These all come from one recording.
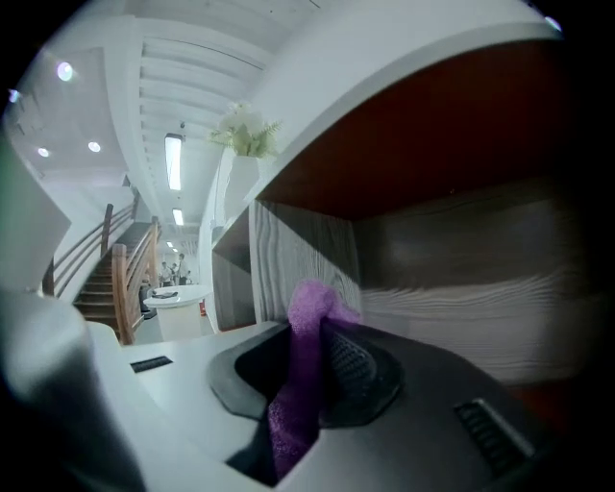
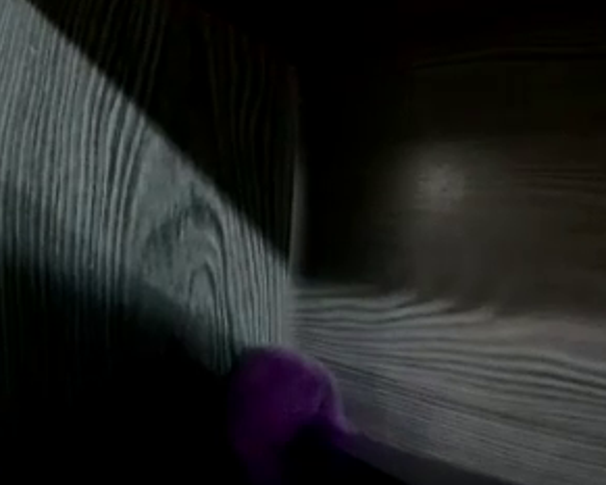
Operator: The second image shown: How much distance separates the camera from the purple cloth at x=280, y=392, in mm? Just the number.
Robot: 97
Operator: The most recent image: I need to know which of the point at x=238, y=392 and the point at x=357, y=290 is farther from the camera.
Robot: point at x=357, y=290
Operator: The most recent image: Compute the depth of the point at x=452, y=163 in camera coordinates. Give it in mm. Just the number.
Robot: 100
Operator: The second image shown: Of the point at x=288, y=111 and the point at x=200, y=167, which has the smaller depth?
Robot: point at x=200, y=167
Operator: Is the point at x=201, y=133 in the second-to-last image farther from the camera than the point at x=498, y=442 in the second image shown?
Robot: Yep
